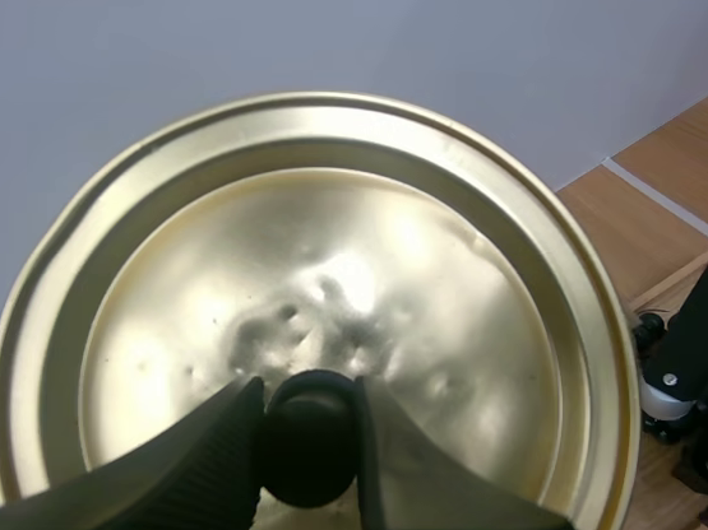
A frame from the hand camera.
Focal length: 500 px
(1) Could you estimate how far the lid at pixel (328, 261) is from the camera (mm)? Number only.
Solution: 152
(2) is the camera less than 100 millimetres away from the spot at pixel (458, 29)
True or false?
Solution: false
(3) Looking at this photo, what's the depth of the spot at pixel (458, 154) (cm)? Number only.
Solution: 14.7
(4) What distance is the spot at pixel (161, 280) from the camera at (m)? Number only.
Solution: 0.151
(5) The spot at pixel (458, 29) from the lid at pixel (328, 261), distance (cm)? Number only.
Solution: 25.3
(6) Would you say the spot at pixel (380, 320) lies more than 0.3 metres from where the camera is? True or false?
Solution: false
